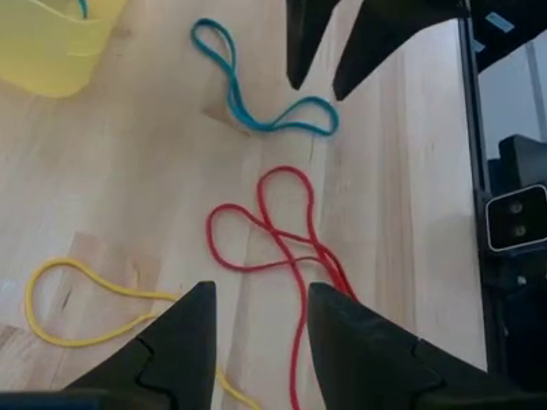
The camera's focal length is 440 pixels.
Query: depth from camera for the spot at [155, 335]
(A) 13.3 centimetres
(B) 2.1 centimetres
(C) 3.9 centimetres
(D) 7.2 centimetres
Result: (D)
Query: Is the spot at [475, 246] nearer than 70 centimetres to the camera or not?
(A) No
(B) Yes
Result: (B)
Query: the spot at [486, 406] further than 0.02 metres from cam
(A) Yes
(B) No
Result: (A)
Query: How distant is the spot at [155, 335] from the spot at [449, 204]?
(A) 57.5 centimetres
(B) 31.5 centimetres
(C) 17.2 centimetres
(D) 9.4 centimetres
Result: (B)
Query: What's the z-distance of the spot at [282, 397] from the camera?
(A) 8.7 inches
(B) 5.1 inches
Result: (A)
